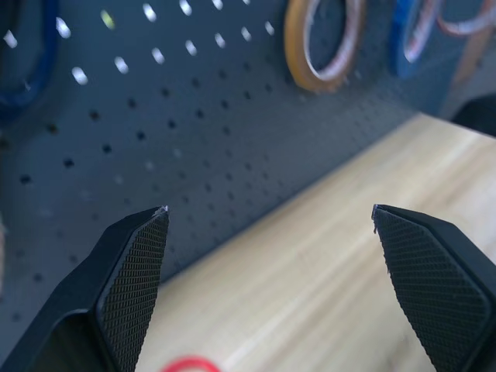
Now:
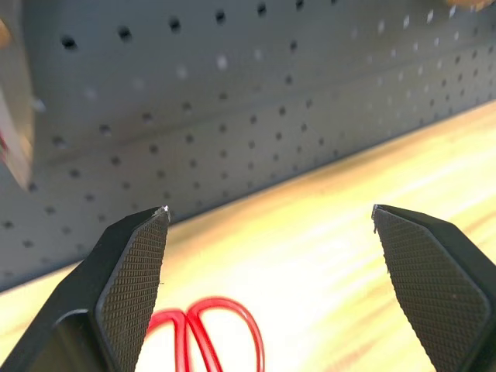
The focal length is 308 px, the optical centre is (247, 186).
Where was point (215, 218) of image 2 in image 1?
[173, 282]
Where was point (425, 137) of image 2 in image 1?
[340, 172]
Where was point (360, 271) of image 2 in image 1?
[307, 299]
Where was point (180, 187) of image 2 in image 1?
hidden
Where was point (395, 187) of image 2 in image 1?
[323, 219]
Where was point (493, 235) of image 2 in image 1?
hidden
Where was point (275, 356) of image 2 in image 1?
out of view
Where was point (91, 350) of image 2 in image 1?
on the gripper
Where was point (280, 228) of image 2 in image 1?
[232, 278]
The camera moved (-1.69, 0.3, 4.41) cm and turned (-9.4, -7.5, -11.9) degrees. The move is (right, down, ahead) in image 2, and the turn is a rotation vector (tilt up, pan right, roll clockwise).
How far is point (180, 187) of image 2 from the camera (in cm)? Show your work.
Same point in image 1: hidden, so can't triangulate
Depth by eye ~ 25.6 cm
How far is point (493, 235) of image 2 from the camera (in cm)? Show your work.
Same point in image 1: hidden, so can't triangulate
Depth by eye ~ 26.8 cm
